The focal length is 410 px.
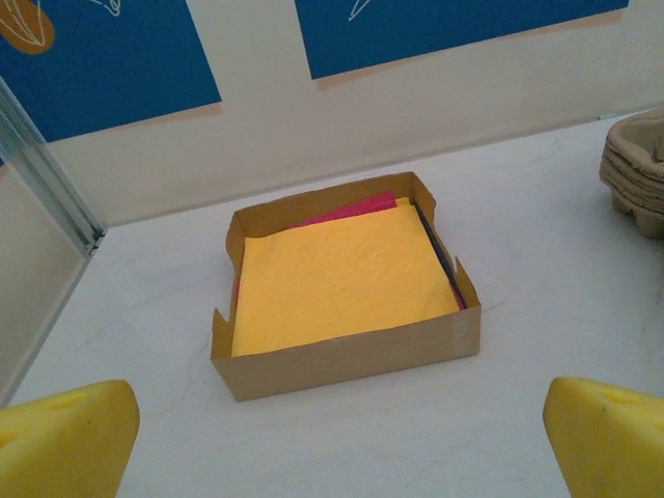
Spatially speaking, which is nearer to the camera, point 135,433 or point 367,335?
point 135,433

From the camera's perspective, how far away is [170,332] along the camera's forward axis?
0.413 meters

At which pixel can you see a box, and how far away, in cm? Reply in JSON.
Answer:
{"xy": [342, 359], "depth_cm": 30.9}

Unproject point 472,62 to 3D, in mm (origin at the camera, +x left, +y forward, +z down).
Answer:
(-189, 546, -250)

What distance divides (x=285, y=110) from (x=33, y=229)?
0.377 meters

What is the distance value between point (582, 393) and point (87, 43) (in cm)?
60.0

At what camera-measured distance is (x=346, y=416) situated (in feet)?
1.015

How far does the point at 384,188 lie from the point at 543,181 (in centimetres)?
19.5

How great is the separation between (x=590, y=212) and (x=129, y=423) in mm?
470

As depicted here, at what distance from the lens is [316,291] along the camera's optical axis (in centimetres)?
39.9

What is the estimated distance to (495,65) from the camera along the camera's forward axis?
551 millimetres

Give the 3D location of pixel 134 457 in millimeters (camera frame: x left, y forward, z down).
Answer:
(155, 317, 164)

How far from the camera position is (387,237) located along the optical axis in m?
0.439

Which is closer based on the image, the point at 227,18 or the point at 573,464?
the point at 573,464

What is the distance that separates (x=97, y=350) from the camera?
0.414m

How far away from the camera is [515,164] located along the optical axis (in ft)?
1.721

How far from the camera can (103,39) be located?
0.486 metres

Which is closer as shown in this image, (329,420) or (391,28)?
(329,420)
